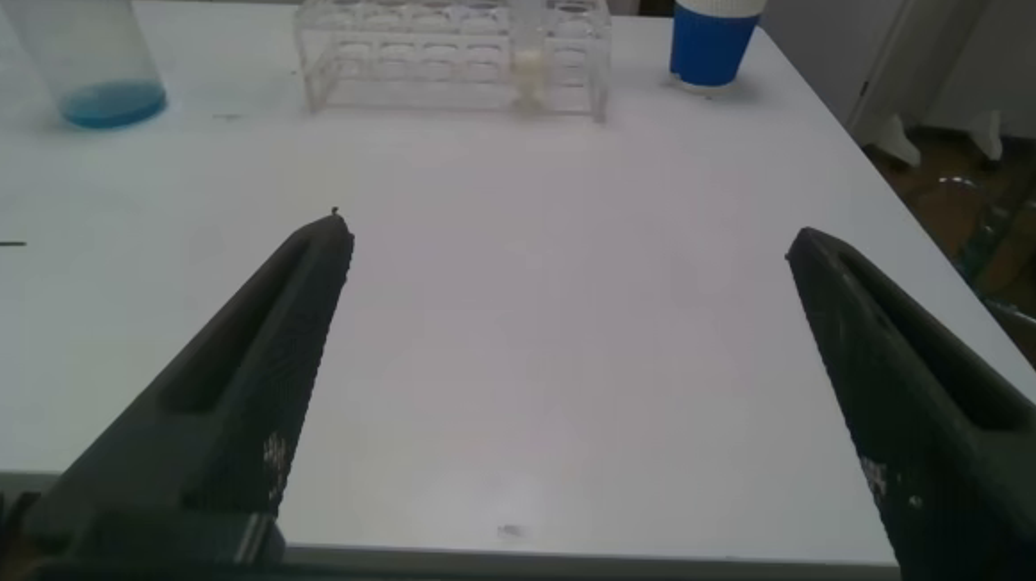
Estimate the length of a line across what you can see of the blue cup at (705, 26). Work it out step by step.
True size ≈ 6.3 cm
Opposite edges: (675, 24), (753, 30)
Size in pixels = √((753 − 675)² + (30 − 24)²) = 78 px
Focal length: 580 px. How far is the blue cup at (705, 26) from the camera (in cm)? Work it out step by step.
Distance = focal length × true size ÷ size in pixels = 580 × 6.3 ÷ 78 = 46.8 cm
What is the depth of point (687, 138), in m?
0.449
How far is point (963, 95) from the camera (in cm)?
168.9
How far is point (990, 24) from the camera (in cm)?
156.4
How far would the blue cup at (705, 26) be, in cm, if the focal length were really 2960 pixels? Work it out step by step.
Distance = focal length × true size ÷ size in pixels = 2960 × 6.3 ÷ 78 = 239.1 cm
